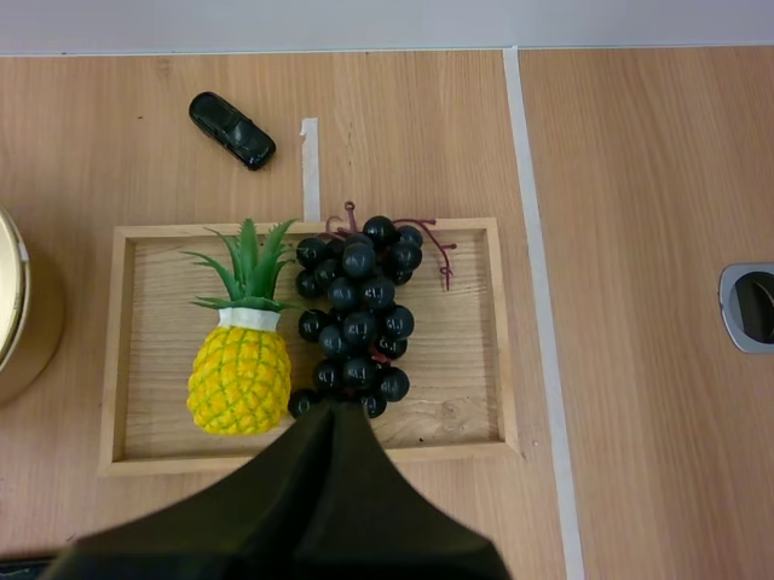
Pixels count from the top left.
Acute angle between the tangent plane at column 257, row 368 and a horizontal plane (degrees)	30
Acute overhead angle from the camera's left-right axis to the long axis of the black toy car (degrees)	38
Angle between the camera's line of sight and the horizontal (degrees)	79
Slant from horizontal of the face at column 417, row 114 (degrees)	0
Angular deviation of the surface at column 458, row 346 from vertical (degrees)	90
